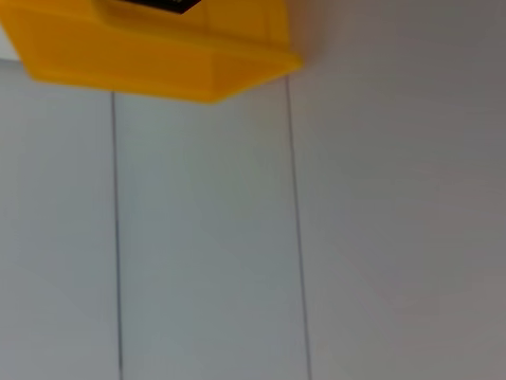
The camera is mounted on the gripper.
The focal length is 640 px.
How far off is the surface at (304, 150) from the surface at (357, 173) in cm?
7.2
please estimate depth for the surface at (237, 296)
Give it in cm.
68.5
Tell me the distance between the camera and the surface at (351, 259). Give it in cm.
54.4
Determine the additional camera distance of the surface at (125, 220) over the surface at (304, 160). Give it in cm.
32.8
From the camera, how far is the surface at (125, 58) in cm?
59.5
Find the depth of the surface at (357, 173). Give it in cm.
53.8
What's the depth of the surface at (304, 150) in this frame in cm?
59.4
